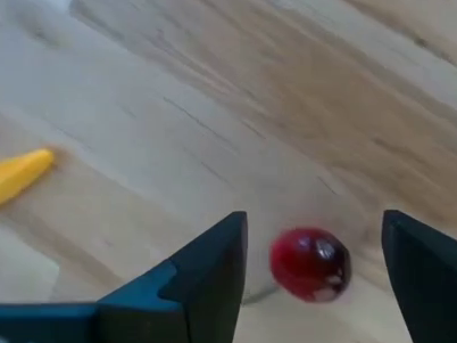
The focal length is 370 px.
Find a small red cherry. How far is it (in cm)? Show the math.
Position in the image: (309, 263)
Edge pixels: (269, 264), (350, 264)
Size in the image = 350 - 269 = 81 px
Physical size ≈ 2.5 cm
Distance = focal length · physical size / size in the image = 370 · 2.5 / 81 = 11.4 cm
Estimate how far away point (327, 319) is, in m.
0.12
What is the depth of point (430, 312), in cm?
7.9
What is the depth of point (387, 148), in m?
0.10
